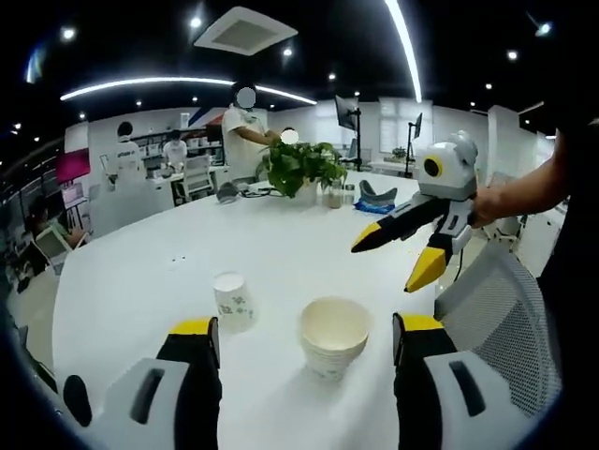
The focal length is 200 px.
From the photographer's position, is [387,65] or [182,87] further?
[182,87]

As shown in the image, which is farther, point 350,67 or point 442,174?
point 350,67

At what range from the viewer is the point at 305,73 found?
3.711 metres

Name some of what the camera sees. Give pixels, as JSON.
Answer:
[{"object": "white table", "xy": [131, 272]}]

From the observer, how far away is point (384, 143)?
5018mm

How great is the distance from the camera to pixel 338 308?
20.2 cm

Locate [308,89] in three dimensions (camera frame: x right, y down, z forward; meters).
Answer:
(0.130, -3.837, 4.722)

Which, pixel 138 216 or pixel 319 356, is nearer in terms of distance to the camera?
pixel 319 356

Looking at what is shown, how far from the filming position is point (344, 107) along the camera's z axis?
1951 millimetres

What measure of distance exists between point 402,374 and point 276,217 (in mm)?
731

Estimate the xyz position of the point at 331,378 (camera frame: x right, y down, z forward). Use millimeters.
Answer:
(34, 190, 188)

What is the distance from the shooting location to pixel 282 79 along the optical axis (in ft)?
12.959

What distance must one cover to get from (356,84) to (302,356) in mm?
5777

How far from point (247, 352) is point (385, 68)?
4.992 m

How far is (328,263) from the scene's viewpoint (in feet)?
1.525

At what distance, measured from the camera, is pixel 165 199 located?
224.5cm

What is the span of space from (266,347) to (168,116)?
5935 millimetres

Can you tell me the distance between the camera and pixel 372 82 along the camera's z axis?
392.2cm
